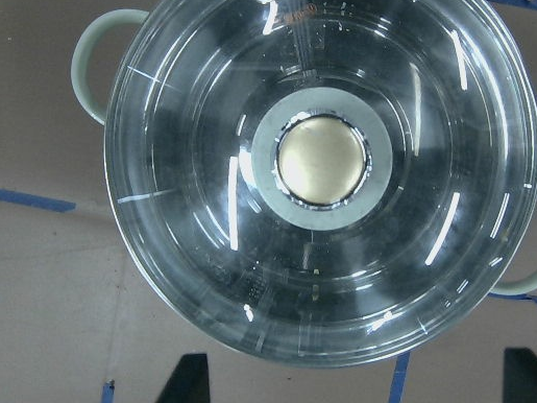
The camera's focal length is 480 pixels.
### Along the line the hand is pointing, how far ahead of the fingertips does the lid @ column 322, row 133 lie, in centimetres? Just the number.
5.7

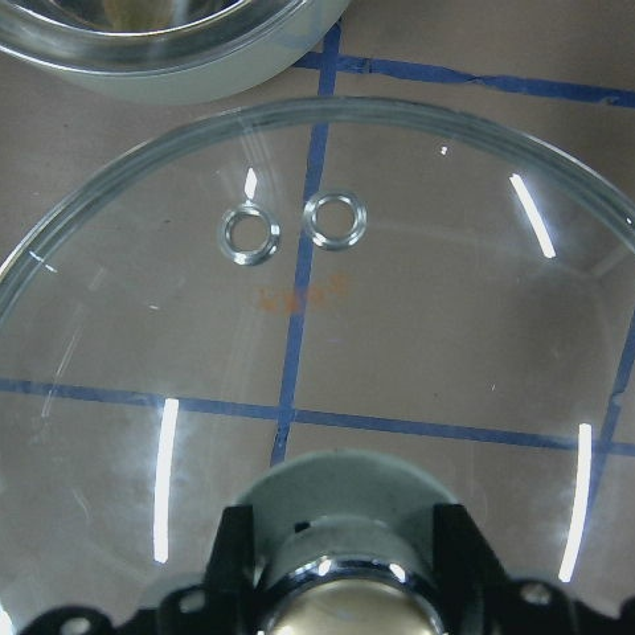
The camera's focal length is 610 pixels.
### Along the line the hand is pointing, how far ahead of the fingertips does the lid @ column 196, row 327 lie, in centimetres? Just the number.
24.8

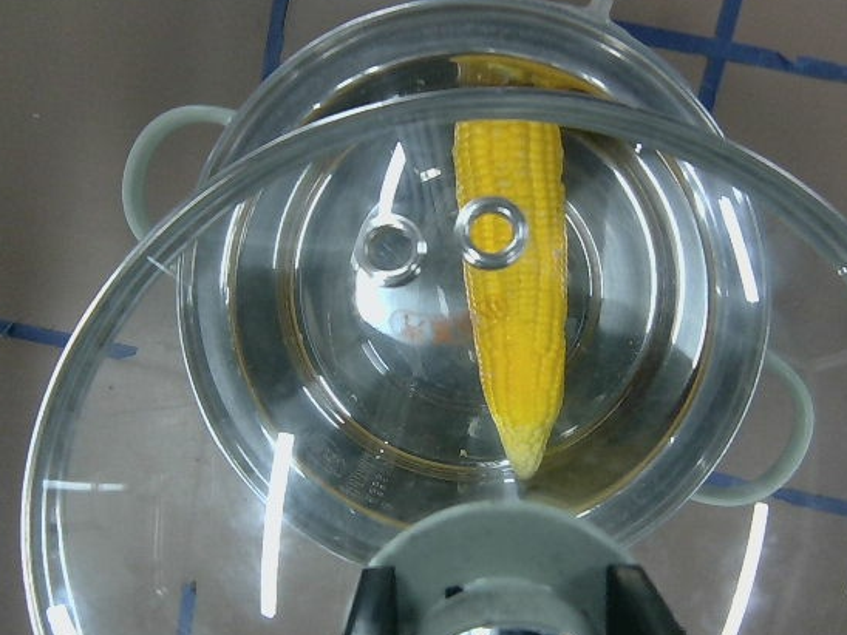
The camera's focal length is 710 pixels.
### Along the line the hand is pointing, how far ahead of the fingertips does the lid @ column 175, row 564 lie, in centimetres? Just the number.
22.9

